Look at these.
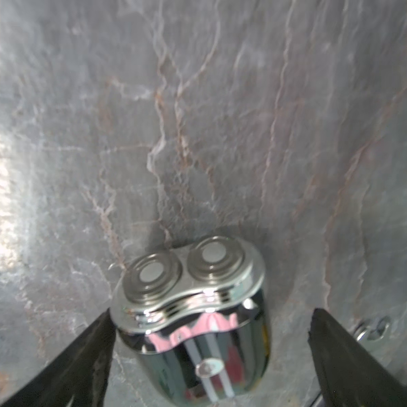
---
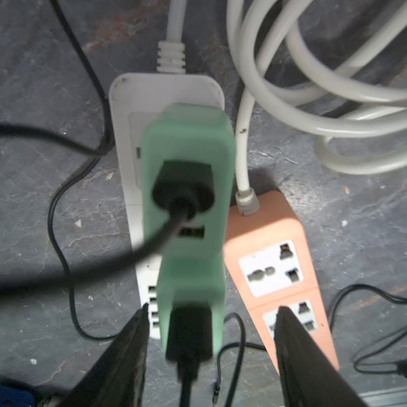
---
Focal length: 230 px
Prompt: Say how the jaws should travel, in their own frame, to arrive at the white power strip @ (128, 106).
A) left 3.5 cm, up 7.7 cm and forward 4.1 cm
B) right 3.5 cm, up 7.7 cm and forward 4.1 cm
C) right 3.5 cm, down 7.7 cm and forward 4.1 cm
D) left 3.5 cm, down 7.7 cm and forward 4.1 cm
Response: A

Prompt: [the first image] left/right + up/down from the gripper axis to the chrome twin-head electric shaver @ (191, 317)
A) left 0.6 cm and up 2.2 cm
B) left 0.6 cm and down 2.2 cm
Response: A

